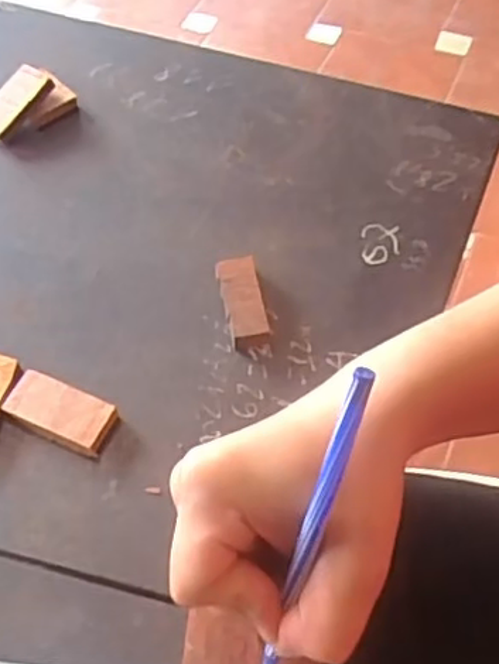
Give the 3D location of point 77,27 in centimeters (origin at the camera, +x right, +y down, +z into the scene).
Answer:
(-13.2, -23.4, 60.9)

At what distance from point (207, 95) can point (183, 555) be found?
0.368m

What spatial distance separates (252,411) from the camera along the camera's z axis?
0.418 metres

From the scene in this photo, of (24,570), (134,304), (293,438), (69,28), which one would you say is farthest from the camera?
(69,28)

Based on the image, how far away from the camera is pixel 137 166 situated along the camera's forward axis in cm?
52.3

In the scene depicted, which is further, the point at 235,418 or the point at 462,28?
the point at 462,28

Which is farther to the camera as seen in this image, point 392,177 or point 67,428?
point 392,177

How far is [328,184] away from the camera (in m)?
0.509

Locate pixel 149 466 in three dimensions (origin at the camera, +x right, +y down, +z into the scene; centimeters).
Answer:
(-5.0, 6.7, 40.1)

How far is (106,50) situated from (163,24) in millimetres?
1870

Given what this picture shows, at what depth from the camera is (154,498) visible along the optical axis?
1.281ft

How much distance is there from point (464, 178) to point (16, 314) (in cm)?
28.7

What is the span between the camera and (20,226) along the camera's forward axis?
19.49 inches

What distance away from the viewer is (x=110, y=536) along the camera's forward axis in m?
0.382

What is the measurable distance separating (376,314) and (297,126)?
162 millimetres

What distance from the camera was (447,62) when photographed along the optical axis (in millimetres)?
2056

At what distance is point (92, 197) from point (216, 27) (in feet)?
5.661

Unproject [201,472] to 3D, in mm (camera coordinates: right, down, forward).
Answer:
(-17, 51, 291)

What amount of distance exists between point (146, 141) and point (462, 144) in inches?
8.20

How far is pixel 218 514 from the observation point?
0.286 m

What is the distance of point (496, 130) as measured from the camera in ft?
1.746

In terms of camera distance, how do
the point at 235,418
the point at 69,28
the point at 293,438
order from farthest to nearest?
the point at 69,28, the point at 235,418, the point at 293,438

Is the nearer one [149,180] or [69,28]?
[149,180]
